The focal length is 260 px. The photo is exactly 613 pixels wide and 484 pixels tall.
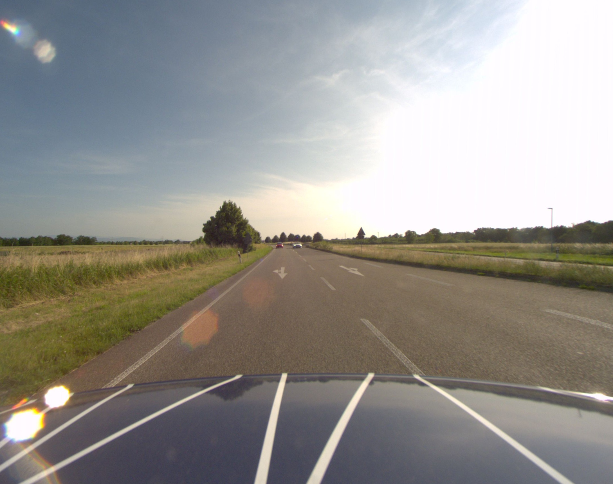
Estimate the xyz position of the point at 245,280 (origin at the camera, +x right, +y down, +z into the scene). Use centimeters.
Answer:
(-283, 173, 1137)

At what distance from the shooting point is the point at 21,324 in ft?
17.1

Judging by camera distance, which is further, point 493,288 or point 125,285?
point 125,285

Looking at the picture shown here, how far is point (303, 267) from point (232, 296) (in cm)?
900

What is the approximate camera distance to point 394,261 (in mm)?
16566

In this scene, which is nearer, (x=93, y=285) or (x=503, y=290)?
(x=503, y=290)

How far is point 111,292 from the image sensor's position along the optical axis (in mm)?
9073

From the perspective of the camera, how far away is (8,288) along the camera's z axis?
621 cm

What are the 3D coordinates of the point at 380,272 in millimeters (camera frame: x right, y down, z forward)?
(3671, 1529, 13359)

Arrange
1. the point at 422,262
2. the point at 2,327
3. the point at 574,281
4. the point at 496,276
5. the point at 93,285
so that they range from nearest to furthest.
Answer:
the point at 2,327
the point at 574,281
the point at 93,285
the point at 496,276
the point at 422,262

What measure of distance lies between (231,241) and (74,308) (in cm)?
3504

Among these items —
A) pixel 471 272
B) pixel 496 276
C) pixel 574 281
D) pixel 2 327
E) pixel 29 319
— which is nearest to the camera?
pixel 2 327

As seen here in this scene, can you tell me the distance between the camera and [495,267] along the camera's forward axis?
36.6 feet

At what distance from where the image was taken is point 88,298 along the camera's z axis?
8.13 m

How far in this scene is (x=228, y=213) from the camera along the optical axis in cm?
4325

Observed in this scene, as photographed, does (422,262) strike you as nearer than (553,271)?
No

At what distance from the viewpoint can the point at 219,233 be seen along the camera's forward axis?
4171 centimetres

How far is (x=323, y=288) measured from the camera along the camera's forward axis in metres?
9.14

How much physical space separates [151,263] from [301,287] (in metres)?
9.56

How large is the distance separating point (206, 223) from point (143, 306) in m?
39.5

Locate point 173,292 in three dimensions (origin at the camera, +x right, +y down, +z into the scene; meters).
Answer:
(-4.32, 1.63, 7.90)

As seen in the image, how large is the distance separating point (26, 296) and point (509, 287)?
14600mm

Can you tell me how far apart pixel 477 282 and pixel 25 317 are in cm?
1386
